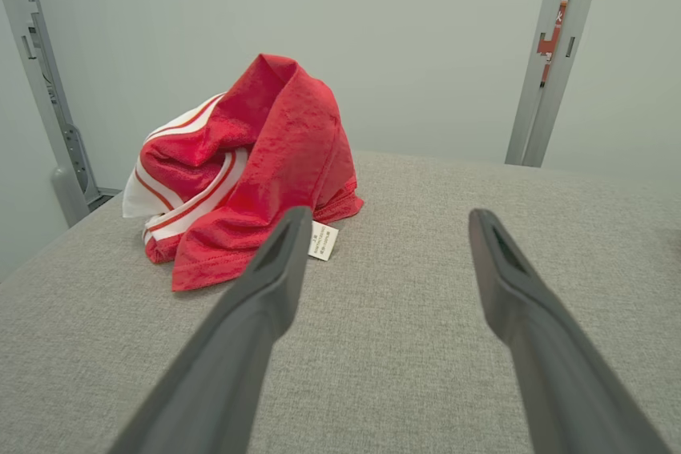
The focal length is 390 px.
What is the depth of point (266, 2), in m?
0.709
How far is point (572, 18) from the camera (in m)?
0.673
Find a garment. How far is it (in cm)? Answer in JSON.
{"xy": [201, 177], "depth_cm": 29.4}
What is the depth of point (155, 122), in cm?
85.0
